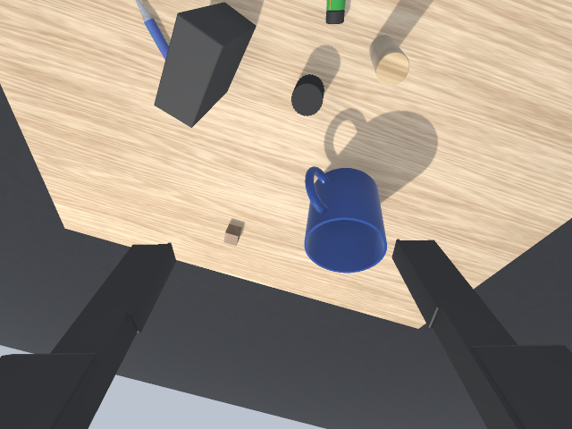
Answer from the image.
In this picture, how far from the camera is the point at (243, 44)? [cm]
The depth is 24.6 cm.
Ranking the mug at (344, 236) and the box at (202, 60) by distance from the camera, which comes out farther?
Looks like the mug.
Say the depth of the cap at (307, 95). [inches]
Looks like 10.3 in.
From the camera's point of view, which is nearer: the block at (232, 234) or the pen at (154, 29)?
That's the pen.
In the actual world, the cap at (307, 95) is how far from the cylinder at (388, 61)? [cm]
That's roughly 8.3 cm.
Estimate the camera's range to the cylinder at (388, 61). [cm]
Depth: 19.7 cm.
